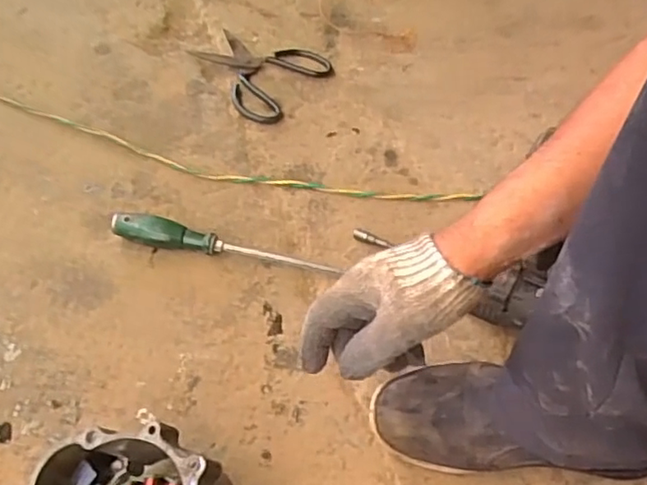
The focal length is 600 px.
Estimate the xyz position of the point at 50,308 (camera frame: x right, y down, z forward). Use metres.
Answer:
(-0.284, 0.069, 0.623)

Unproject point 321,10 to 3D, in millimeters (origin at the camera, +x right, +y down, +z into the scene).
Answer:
(-4, -353, 914)

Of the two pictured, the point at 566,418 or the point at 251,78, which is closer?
the point at 566,418

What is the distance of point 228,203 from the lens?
711mm

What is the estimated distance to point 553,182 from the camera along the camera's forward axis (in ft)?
1.356

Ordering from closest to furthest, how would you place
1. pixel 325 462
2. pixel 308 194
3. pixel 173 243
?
pixel 325 462 → pixel 173 243 → pixel 308 194

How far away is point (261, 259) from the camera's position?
2.174 feet

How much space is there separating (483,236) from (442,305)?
56mm

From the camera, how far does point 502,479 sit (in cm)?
54.8

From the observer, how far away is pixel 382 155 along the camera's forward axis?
781 mm

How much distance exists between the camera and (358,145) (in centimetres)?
78.7

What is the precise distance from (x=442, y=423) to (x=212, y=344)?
239 millimetres

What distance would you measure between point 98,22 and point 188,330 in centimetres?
53.0

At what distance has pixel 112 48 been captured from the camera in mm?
862

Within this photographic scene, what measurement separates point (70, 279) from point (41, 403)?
0.452 ft

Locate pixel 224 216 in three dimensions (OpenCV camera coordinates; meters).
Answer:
(-0.116, -0.030, 0.704)

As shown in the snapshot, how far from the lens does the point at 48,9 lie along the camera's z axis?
890 millimetres

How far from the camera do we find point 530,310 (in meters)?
0.594

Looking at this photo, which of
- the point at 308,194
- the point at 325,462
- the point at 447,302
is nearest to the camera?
the point at 447,302

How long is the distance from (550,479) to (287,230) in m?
0.367

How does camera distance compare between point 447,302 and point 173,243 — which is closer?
point 447,302

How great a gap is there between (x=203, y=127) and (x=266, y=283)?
0.826 feet

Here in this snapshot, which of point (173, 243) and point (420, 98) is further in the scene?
point (420, 98)
